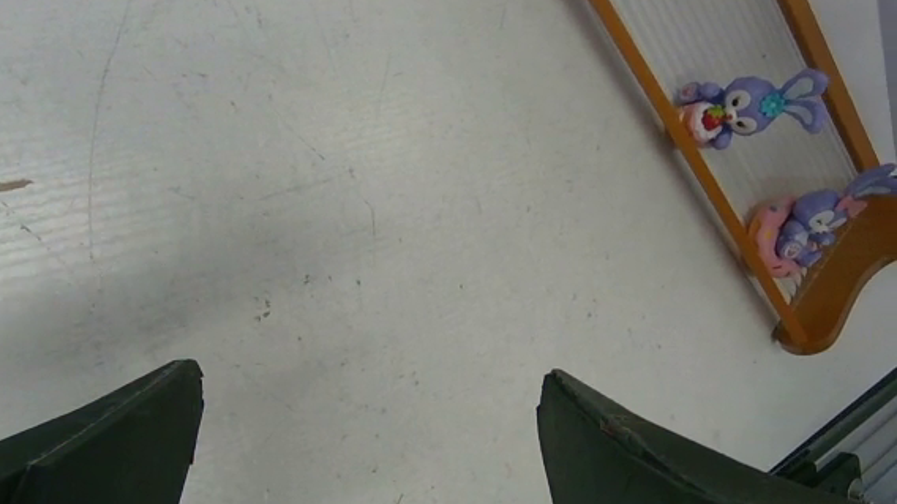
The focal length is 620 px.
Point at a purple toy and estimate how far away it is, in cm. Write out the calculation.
Pixel: (716, 112)
Edge pixels: (750, 77), (757, 132)
Span in pixels = sqrt((757 - 750)^2 + (132 - 77)^2) = 55 px
Physical span: about 3.4 cm
Depth = focal length * physical span / span in pixels = 620 * 3.4 / 55 = 38.3 cm
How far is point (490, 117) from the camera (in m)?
0.35
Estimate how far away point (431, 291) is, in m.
0.34
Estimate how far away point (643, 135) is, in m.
0.41
